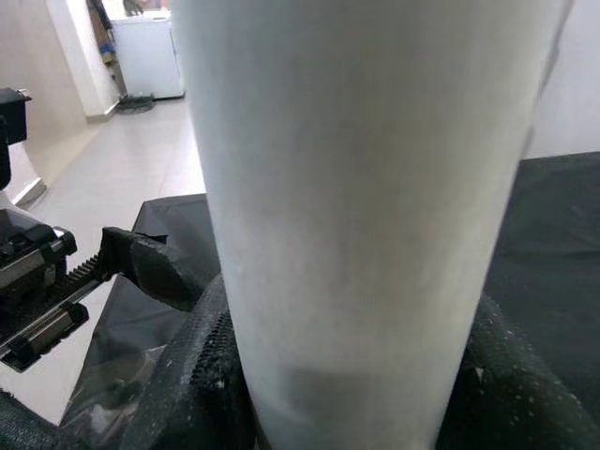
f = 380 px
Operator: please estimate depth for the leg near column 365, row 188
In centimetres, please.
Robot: 4.6 centimetres
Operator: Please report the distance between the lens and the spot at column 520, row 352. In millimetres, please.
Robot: 60 millimetres
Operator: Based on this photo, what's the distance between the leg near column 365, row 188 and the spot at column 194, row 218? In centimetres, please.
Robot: 36.5 centimetres
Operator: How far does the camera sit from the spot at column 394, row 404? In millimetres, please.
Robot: 55 millimetres
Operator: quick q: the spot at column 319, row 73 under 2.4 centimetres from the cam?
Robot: no
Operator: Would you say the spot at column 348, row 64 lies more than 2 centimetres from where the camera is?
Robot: yes
